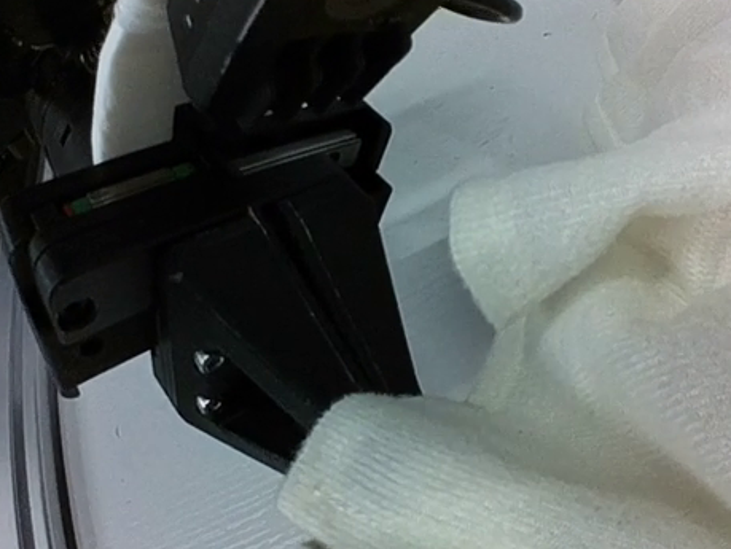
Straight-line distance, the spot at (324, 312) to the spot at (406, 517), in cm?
4.8 centimeters
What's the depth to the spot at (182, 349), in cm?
11.1 centimeters
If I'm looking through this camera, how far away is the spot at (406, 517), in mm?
67 millimeters
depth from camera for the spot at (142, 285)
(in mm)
101 millimeters
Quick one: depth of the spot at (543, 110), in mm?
259 millimeters
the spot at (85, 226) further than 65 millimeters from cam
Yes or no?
yes
